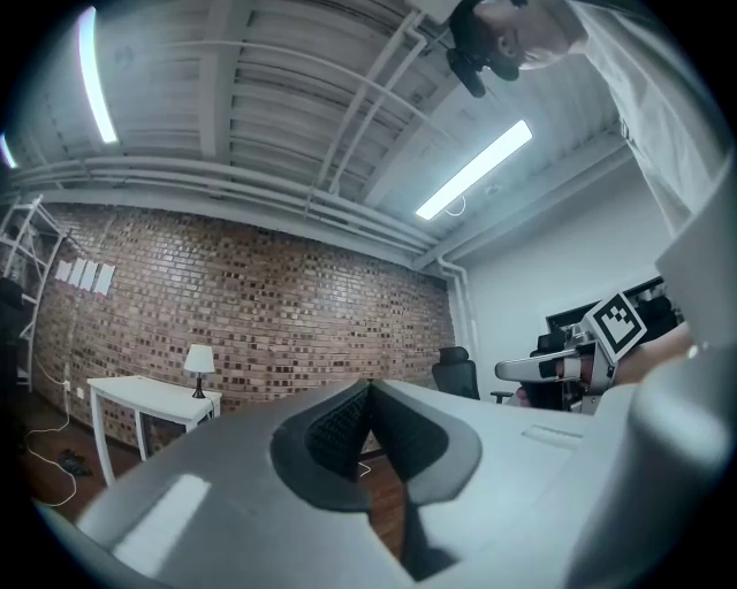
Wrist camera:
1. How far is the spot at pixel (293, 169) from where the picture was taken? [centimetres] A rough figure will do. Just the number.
158
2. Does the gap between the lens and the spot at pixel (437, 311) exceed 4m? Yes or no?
no
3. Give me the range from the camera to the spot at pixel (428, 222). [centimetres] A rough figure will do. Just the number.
246
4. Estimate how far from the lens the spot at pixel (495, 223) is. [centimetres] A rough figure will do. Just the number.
166
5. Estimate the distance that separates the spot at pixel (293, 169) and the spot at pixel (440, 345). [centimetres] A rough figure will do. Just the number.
296
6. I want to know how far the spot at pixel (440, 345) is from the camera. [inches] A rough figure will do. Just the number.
94
